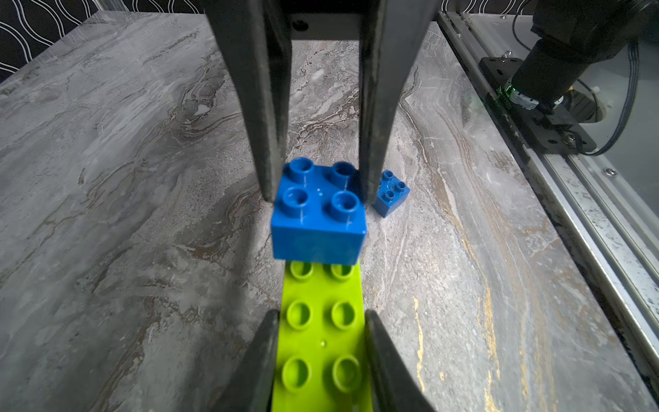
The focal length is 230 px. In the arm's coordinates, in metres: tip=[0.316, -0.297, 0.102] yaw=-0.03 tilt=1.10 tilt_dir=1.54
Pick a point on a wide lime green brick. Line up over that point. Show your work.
Wide lime green brick: at (321, 375)
Where the gripper would land: (325, 325)
Error right in the picture ≈ -0.002 m
Error up in the picture ≈ -0.016 m
Picture right, in the arm's axes = (cos(yaw), sin(yaw)) = (cos(-0.03), sin(-0.03)) = (1.000, -0.030)
Picture up, in the arm's axes = (-sin(yaw), cos(yaw)) = (0.030, 1.000)
Move = error right * picture right + error up * picture up = -0.002 * (1.000, -0.030) + (-0.016) * (0.030, 1.000) = (-0.002, -0.016) m
Goal = tip + move = (0.316, -0.297) + (-0.002, -0.016) = (0.314, -0.313) m
Distance to move = sqrt((-0.002)^2 + (-0.016)^2) = 0.016 m
Lined up already (within 0.02 m)? 0.016 < 0.02, so yes
